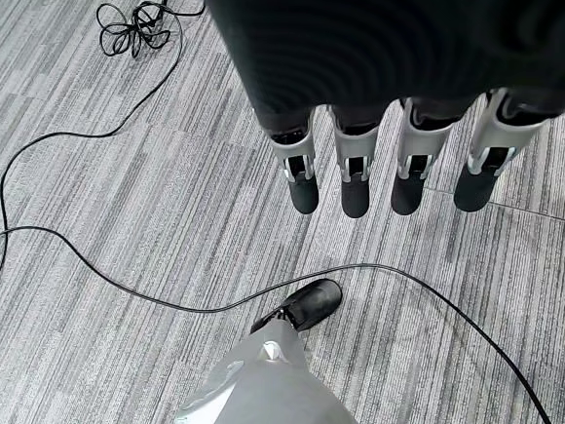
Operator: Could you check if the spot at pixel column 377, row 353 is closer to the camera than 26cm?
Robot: No.
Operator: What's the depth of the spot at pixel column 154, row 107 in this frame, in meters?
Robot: Approximately 0.819m.
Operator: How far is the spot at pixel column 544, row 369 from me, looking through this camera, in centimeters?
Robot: Approximately 51.4cm.
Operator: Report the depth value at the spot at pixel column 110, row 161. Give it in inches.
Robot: Approximately 31.0in.
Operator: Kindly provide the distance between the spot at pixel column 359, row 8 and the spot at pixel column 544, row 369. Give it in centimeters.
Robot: Approximately 72.4cm.
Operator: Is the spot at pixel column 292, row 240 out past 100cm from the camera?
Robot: No.
